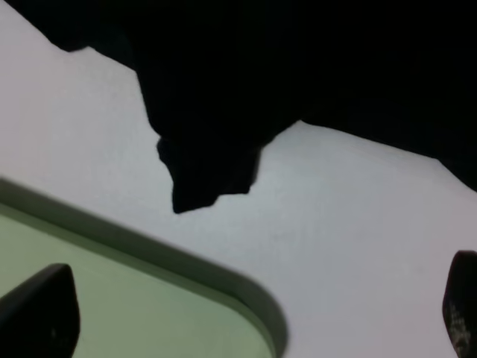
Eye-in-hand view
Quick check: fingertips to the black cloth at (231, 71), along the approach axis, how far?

67 millimetres more.

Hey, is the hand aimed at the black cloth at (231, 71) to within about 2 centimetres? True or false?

False

